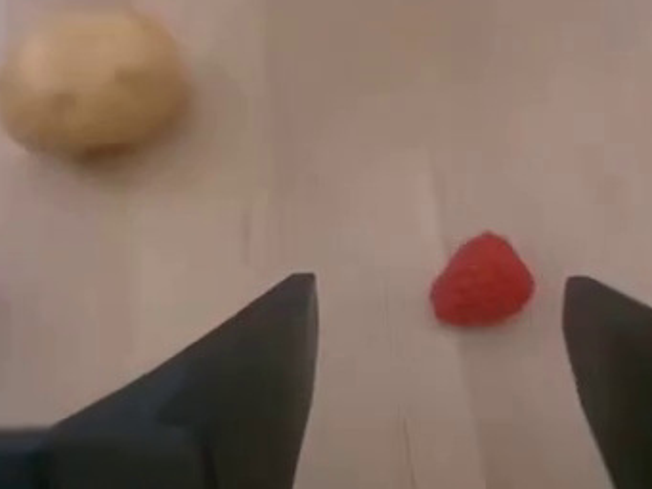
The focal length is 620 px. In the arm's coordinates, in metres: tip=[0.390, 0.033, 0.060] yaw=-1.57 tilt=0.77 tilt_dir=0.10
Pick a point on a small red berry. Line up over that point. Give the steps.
Small red berry: at (484, 281)
Going straight down, the gripper lands at: (449, 372)
Offset right in the image ≈ 0.010 m
Offset up in the image ≈ 0.021 m
Image right, in the arm's axes = (cos(yaw), sin(yaw)) = (cos(-1.57), sin(-1.57)) = (0.001, -1.000)
Image up, in the arm's axes = (-sin(yaw), cos(yaw)) = (1.000, 0.001)
Move = offset right × image right + offset up × image up = 0.010 × (0.001, -1.000) + 0.021 × (1.000, 0.001) = (0.021, -0.010) m
Goal = tip + move = (0.390, 0.033) + (0.021, -0.010) = (0.411, 0.023) m
Length of the move = √(0.021² + (-0.010)²) = 0.023 m
Lined up before the move (within 0.02 m)? 0.023 ≥ 0.02, so no
